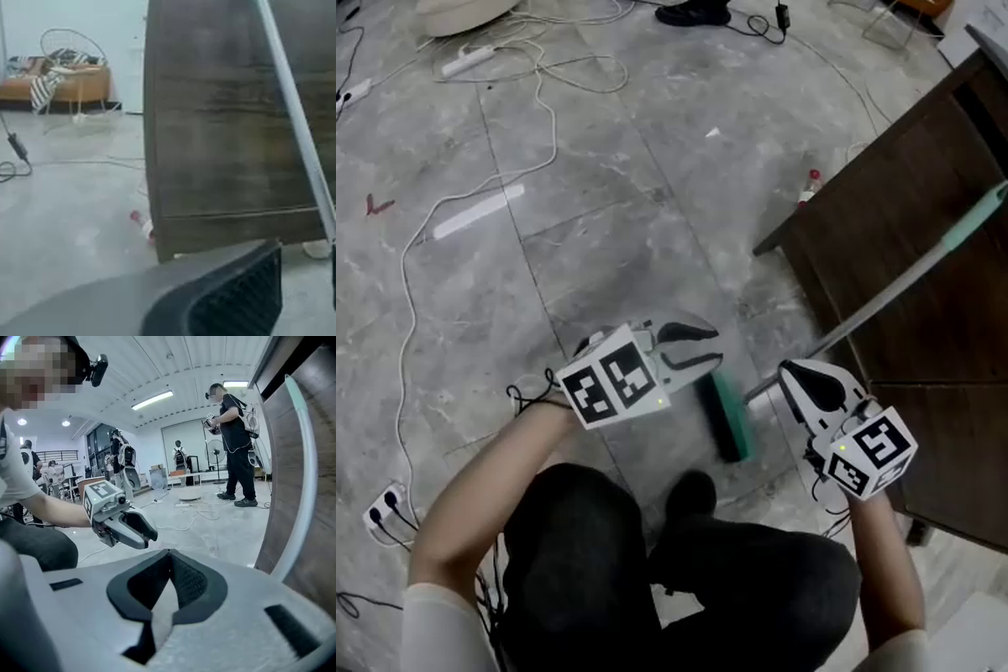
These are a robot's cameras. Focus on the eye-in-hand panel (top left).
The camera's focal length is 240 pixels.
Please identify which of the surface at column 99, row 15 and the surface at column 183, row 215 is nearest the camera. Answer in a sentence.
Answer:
Comparing the surface at column 99, row 15 and the surface at column 183, row 215, the smaller distance from the camera belongs to the surface at column 183, row 215.
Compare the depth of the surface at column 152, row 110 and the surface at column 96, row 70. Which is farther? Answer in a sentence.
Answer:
Comparing the surface at column 96, row 70 and the surface at column 152, row 110, the more distant object is the surface at column 96, row 70.
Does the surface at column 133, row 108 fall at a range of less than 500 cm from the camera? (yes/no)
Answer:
yes
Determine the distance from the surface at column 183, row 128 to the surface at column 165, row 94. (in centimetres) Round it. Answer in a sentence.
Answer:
The distance of the surface at column 183, row 128 from the surface at column 165, row 94 is about 6 cm.
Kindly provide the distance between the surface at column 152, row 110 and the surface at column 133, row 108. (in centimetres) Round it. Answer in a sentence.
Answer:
Measured in 3D, the distance from the surface at column 152, row 110 to the surface at column 133, row 108 is 280 cm.
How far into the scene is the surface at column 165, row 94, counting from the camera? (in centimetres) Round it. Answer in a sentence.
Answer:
In this image, the depth of the surface at column 165, row 94 is roughly 40 cm.
